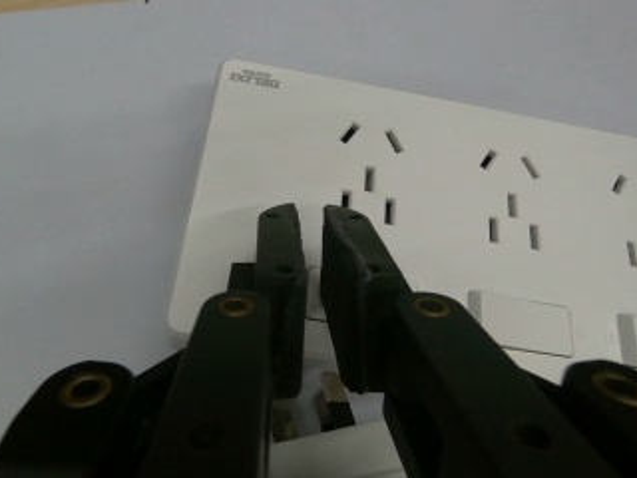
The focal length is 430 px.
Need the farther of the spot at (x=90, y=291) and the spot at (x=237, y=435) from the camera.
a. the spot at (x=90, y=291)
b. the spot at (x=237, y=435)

a

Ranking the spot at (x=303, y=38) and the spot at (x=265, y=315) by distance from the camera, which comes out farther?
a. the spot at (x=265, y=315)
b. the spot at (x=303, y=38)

b

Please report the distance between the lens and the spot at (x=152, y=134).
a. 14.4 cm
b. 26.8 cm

a

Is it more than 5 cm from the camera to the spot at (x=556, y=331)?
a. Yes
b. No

a

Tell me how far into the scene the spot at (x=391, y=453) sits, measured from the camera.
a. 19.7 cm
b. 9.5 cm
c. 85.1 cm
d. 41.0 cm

b

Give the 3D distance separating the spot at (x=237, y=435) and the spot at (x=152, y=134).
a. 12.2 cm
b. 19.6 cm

a

